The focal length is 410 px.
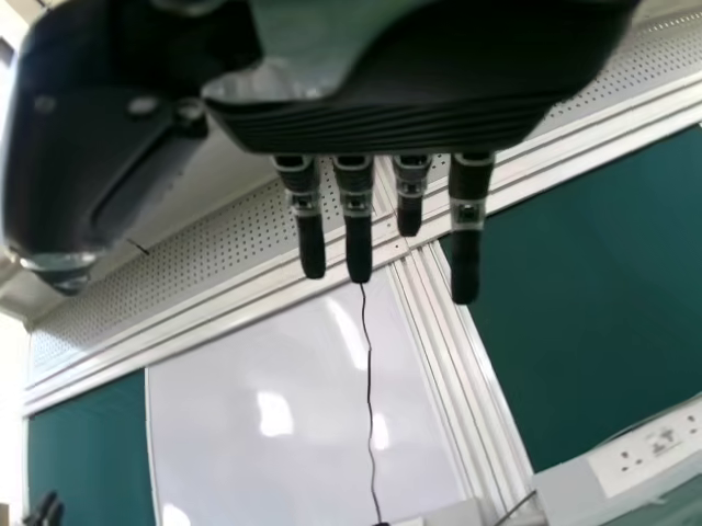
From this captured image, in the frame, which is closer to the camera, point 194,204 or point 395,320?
point 395,320

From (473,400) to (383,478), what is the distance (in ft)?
0.648

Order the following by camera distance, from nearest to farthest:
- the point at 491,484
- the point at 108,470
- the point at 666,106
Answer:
the point at 491,484, the point at 666,106, the point at 108,470

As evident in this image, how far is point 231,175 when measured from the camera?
996 mm

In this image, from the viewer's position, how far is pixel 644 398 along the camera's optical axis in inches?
20.88

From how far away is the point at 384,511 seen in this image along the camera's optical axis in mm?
604

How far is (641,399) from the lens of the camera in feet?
1.747

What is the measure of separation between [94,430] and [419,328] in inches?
35.00

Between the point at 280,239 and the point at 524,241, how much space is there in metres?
0.538

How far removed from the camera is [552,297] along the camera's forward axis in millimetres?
660

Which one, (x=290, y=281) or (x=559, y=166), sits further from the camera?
(x=290, y=281)

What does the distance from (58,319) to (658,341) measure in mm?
1578

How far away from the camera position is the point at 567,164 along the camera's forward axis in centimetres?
74.0

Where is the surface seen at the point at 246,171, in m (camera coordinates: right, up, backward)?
(-0.325, 0.234, -0.999)

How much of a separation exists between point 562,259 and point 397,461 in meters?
0.445

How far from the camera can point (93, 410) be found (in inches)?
35.97

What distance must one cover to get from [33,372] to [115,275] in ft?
1.588

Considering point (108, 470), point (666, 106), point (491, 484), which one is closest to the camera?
point (491, 484)

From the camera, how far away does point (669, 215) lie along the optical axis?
61.9 centimetres

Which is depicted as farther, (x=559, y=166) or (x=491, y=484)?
(x=559, y=166)

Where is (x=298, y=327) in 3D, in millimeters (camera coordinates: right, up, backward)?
(-154, -128, -821)

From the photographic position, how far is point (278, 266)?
0.898 meters

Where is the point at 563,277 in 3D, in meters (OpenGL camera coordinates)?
(0.322, -0.024, -0.665)
